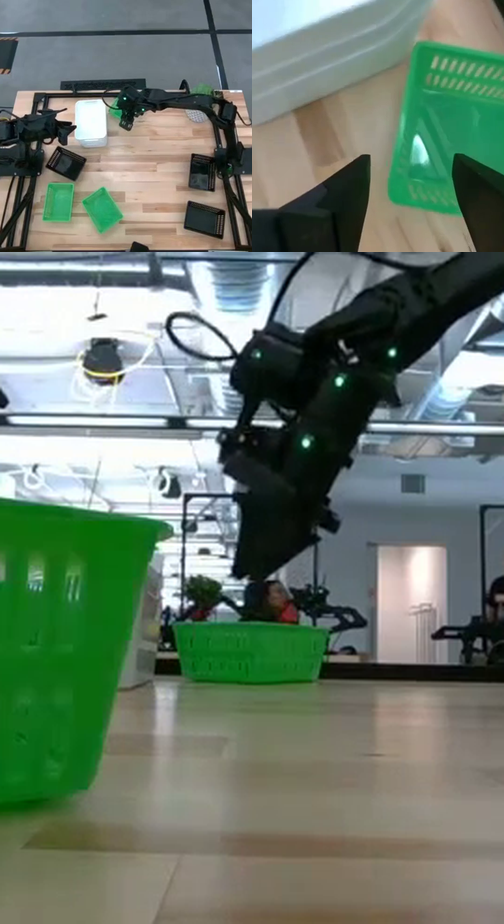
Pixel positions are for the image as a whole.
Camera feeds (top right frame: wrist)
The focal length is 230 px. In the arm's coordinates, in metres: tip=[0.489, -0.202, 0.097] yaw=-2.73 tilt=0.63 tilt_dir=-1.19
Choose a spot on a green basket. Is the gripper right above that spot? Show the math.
Green basket: pixel (495, 130)
Where the gripper would land: (400, 174)
Gap right in the image ~ 0.090 m
Gap up in the image ~ 0.041 m
Image right, in the arm's axes = (cos(yaw), sin(yaw)) = (cos(-2.73), sin(-2.73)) = (-0.916, -0.400)
Image up, in the arm's axes = (-sin(yaw), cos(yaw)) = (0.400, -0.916)
Move = gap right * image right + gap up * image up = 0.090 * (-0.916, -0.400) + 0.041 * (0.400, -0.916) = (-0.066, -0.074) m
New position = tip + move = (0.489, -0.202) + (-0.066, -0.074) = (0.423, -0.276) m
Length of the move = sqrt((-0.066)**2 + (-0.074)**2) = 0.099 m
Lined up (within 0.02 m)? 0.099 >= 0.02, so no
